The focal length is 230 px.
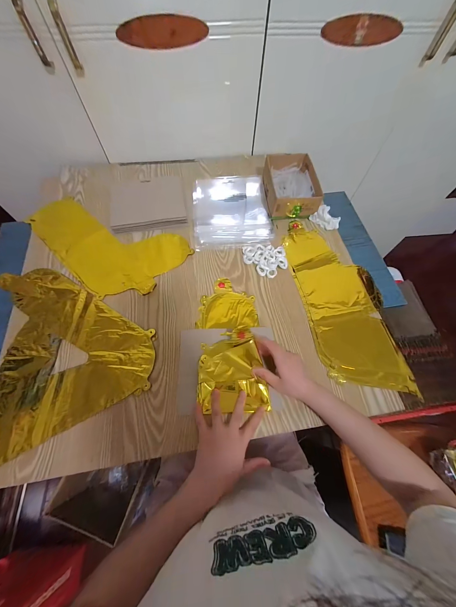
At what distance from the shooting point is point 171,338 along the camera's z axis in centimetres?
48.0

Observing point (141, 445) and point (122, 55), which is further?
point (122, 55)

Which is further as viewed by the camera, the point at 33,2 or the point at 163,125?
the point at 163,125

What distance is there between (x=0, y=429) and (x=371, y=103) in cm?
134.2

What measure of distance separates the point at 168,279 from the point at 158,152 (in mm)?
490

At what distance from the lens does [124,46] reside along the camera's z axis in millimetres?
539

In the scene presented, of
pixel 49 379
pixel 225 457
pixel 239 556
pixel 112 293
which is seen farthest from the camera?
pixel 112 293

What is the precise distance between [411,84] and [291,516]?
3.773 ft

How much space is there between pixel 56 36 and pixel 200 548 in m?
0.942

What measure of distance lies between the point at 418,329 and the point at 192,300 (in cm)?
82.5

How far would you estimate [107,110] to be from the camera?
0.614 meters

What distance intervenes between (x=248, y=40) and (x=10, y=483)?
1.026m

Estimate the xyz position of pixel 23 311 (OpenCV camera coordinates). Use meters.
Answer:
(-0.440, 0.018, 0.493)

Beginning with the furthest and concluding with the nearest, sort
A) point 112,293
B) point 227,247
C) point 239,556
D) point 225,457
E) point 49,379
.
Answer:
1. point 227,247
2. point 112,293
3. point 49,379
4. point 225,457
5. point 239,556

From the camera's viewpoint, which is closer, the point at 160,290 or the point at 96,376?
the point at 96,376

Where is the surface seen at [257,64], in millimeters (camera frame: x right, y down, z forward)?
(75, -618, 593)

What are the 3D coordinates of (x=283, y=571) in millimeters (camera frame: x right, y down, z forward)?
(54, 260, 222)

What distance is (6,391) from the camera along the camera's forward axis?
420 millimetres

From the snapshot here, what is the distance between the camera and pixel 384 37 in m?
0.554

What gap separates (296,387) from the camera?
41.4cm

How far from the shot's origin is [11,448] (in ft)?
1.257

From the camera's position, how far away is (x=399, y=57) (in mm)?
688

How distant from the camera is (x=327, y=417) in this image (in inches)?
15.73
